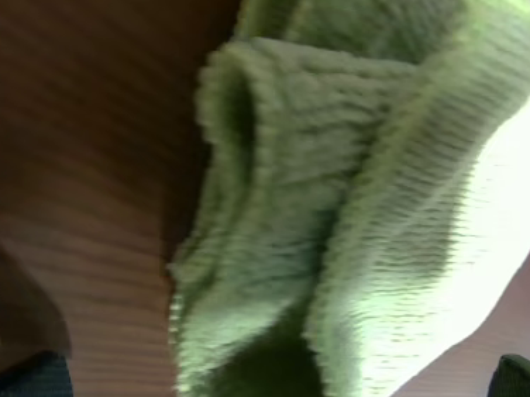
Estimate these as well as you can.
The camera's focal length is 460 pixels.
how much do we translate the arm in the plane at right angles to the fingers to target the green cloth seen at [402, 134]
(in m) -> 0.021 to the right, 0.052 up
